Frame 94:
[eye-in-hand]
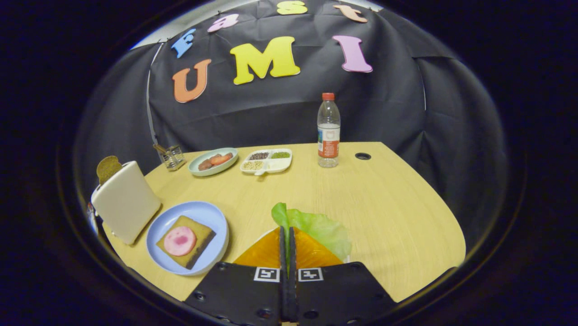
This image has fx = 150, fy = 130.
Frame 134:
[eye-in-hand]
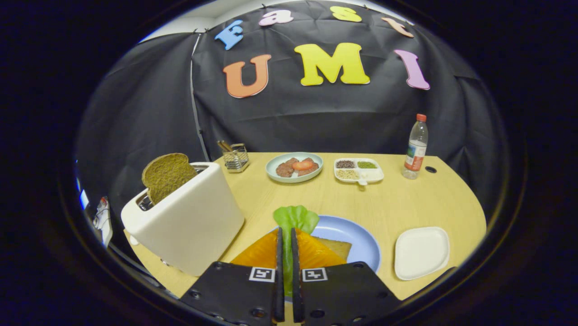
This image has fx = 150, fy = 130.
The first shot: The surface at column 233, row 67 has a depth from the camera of 56.8 cm.
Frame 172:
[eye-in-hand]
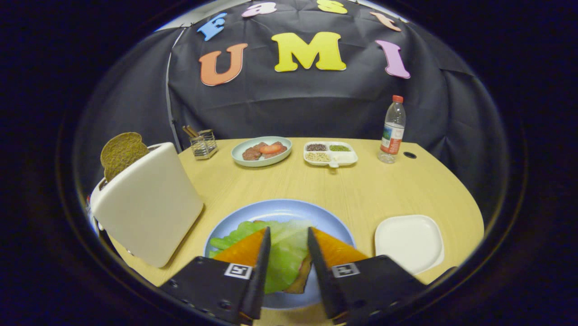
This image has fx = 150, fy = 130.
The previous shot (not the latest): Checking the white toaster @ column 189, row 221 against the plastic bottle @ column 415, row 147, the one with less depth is the white toaster.
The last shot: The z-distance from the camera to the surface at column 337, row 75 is 55.9 cm.
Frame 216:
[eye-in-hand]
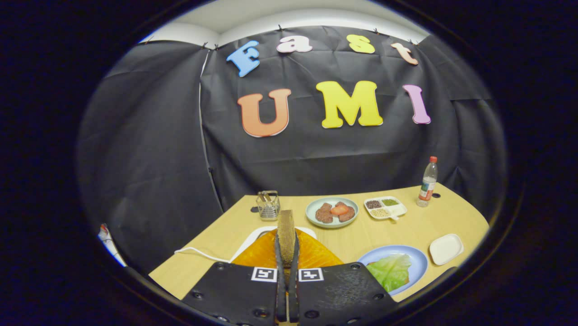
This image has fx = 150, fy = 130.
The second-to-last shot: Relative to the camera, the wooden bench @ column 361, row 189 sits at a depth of 29.3 cm.
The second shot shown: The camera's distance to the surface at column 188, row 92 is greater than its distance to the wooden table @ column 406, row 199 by 38.2 cm.
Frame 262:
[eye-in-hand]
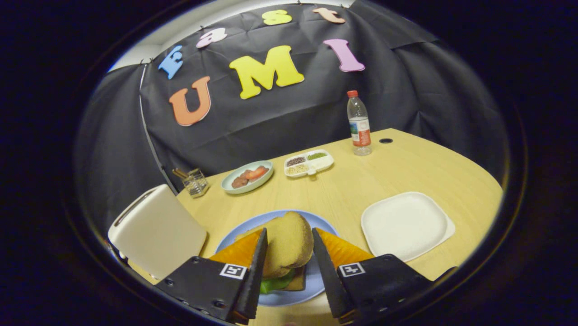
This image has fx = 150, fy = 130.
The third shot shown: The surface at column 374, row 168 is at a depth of 36.9 cm.
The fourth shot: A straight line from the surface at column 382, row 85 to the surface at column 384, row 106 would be 16.9 cm long.
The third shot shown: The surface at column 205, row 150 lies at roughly 47.0 cm from the camera.
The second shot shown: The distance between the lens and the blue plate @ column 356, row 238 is 21.3 cm.
